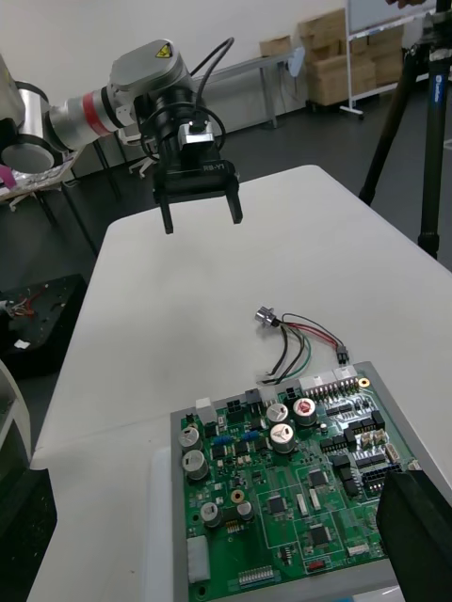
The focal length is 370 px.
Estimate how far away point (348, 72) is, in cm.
451.8
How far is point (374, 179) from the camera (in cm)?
124.1
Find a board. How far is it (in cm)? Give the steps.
Position in the image: (324, 502)
Edges: (185, 506), (411, 452)
Span in the image = √((411 − 185)² + (506 − 452)²) = 232 px
Actual span ≈ 16.9 cm
Depth = focal length × actual span ÷ span in the image = 370 × 16.9 ÷ 232 = 27.0 cm
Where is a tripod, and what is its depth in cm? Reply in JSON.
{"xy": [435, 44], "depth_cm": 86.7}
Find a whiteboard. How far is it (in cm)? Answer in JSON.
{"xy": [358, 13], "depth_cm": 397.7}
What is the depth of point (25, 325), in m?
2.009
